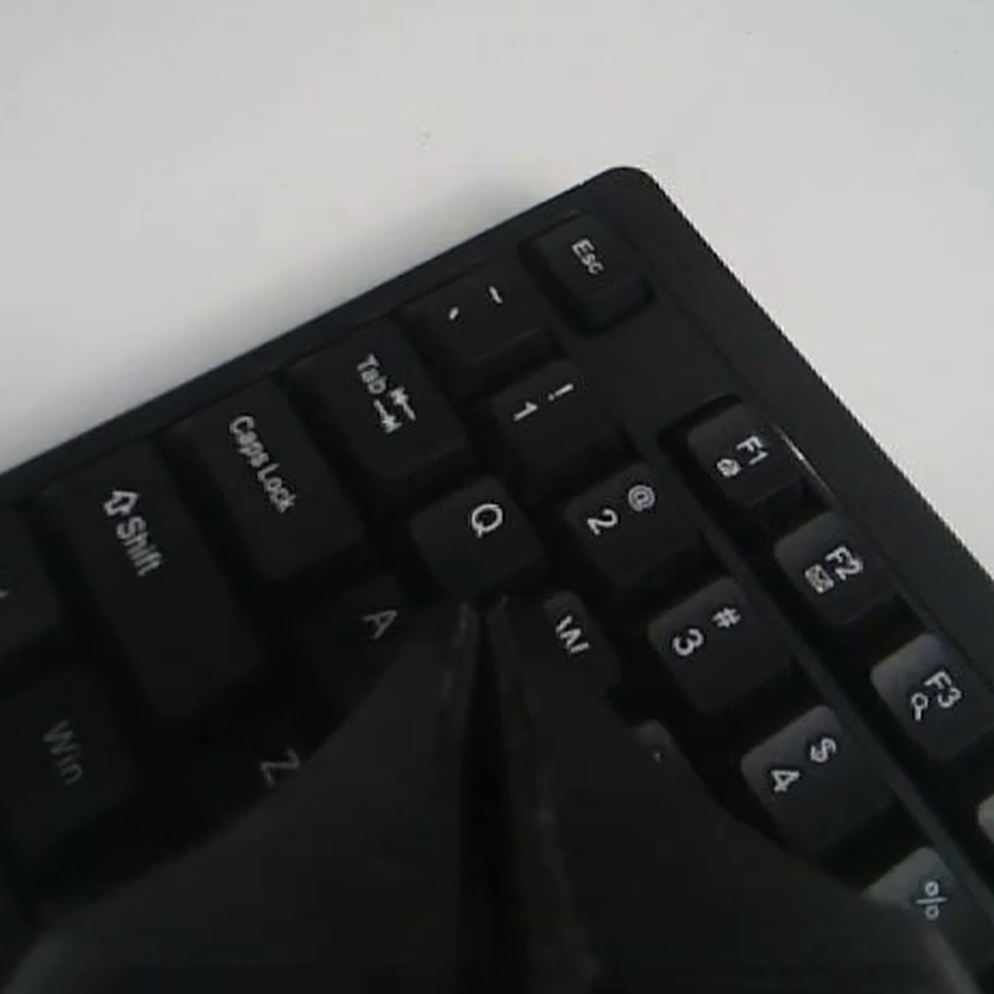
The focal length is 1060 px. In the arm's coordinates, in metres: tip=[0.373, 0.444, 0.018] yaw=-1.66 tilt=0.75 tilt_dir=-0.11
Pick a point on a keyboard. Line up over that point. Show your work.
Keyboard: pixel (74, 666)
Spot straight below the gripper: (467, 762)
Gap right in the picture ≈ -0.050 m
Gap up in the picture ≈ 0.009 m
Picture right, in the arm's axes = (cos(yaw), sin(yaw)) = (cos(-1.66), sin(-1.66)) = (-0.089, -0.996)
Picture up, in the arm's axes = (-sin(yaw), cos(yaw)) = (0.996, -0.089)
Move = gap right × picture right + gap up × picture up = -0.050 × (-0.089, -0.996) + 0.009 × (0.996, -0.089) = (0.013, 0.049) m
Goal = tip + move = (0.373, 0.444) + (0.013, 0.049) = (0.386, 0.493) m
Distance to move = √(0.013² + 0.049²) = 0.051 m
Lined up to begin with (within 0.02 m)? 0.051 ≥ 0.02, so no
